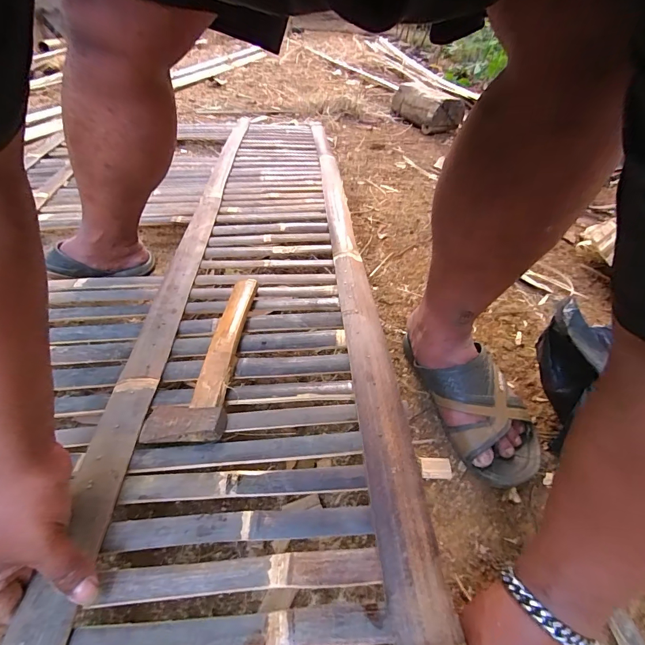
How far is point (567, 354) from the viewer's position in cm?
42.6

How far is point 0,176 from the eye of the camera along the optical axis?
0.259 meters

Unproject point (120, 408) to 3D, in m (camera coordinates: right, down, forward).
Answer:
(-0.230, 0.097, 0.410)

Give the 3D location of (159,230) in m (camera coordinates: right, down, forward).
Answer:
(-0.375, -0.212, 0.831)

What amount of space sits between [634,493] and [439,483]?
0.847ft

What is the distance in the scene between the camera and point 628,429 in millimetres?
210

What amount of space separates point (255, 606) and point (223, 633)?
0.319ft

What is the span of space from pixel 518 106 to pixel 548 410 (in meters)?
0.396

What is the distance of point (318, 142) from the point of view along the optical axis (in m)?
1.197

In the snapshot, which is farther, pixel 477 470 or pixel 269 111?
pixel 269 111

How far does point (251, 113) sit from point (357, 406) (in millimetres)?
1539

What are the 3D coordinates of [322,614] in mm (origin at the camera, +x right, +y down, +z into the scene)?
(0, 225, 278)

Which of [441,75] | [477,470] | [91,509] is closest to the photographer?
[91,509]

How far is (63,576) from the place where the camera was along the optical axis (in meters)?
0.266

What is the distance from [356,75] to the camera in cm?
215.8

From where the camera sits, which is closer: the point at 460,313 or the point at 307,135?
the point at 460,313

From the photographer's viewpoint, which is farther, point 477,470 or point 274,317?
point 274,317

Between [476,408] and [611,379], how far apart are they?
242mm

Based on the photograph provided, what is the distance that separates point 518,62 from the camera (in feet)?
0.924

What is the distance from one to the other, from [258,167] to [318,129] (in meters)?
0.436

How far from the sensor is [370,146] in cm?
125.5

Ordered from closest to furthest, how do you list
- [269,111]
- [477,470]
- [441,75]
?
[477,470] < [269,111] < [441,75]

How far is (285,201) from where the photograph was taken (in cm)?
84.7
